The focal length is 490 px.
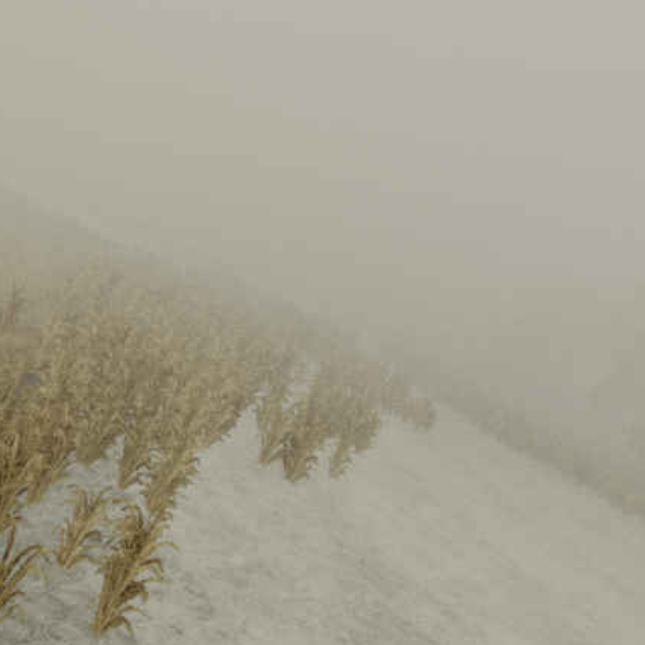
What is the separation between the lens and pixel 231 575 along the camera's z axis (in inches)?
311

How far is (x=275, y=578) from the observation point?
8369mm

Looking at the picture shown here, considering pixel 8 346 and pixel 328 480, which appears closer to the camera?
pixel 8 346

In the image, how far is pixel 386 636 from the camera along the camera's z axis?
8326 millimetres

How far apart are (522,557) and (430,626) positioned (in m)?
6.54

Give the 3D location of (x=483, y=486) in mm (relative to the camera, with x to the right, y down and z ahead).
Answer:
(6303, 6465, 19482)

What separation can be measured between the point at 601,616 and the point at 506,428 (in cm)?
1681

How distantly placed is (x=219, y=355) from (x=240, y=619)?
8.74m

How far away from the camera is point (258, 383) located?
50.1ft

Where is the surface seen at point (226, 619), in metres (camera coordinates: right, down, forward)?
(-1.38, 4.26, 6.99)

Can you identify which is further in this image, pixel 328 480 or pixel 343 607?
pixel 328 480

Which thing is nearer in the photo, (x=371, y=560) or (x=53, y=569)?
(x=53, y=569)

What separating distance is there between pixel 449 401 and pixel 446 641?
2679cm

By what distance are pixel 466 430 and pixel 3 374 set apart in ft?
85.7

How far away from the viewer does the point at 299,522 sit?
1054 centimetres

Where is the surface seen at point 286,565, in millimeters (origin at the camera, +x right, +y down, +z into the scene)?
(-674, 4412, 8883)

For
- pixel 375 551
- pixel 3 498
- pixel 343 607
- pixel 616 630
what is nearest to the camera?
pixel 3 498

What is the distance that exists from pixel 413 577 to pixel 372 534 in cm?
133

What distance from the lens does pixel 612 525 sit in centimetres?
2257

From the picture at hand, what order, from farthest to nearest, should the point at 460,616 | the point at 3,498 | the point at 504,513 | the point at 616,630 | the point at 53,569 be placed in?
the point at 504,513 > the point at 616,630 > the point at 460,616 > the point at 53,569 > the point at 3,498

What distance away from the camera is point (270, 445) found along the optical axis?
39.2 feet
